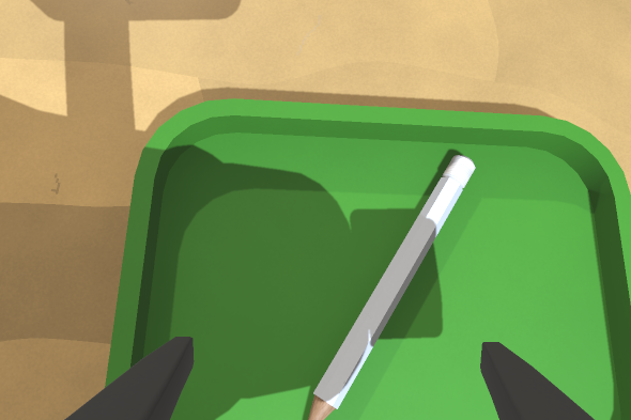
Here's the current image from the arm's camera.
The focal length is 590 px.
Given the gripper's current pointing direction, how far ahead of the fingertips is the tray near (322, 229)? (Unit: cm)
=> 4.9cm
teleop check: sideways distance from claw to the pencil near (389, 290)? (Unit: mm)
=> 14mm to the right
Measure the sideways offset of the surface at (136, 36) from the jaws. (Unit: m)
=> 0.066m to the left
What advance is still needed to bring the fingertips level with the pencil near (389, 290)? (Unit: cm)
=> 3.4cm
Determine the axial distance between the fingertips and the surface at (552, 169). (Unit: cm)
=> 6.6cm
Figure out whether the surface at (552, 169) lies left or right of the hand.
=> right
